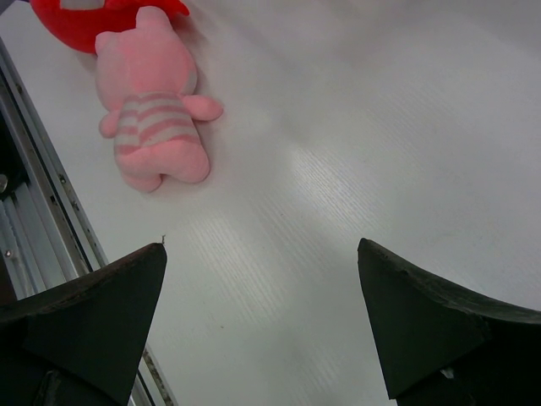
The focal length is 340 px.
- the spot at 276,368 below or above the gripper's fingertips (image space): Below.
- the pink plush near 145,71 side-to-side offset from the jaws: 12.3 centimeters left.
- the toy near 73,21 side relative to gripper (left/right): Left.
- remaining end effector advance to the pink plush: 24.3 centimeters.
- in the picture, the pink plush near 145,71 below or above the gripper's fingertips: Above.
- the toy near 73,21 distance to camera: 39.7 centimeters.
